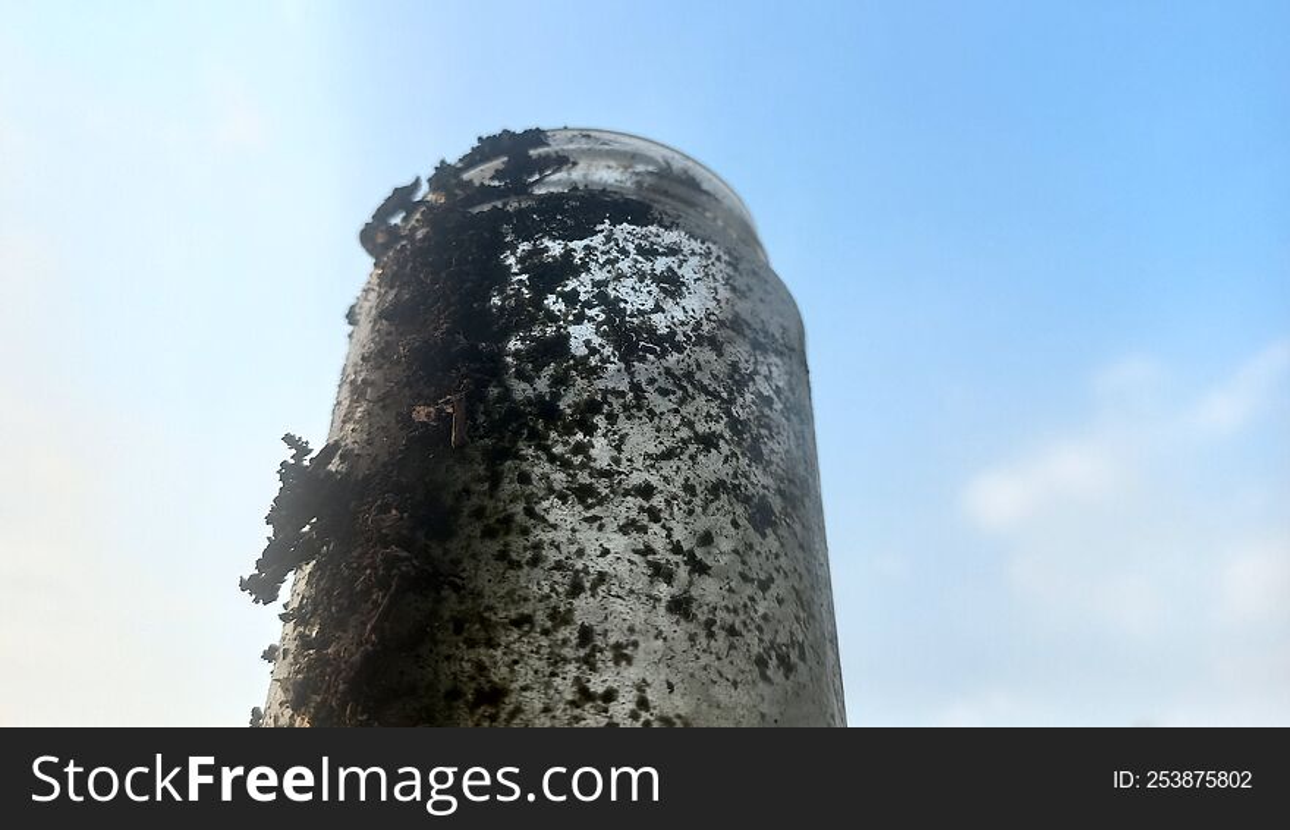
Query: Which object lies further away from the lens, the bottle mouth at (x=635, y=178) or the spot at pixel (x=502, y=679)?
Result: the bottle mouth at (x=635, y=178)
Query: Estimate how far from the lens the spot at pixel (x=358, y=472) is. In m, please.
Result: approximately 0.197 meters
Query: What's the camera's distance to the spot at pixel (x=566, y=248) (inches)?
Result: approximately 8.3 inches
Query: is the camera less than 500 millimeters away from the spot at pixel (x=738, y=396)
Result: yes
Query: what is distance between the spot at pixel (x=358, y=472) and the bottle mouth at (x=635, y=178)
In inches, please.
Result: approximately 2.6 inches
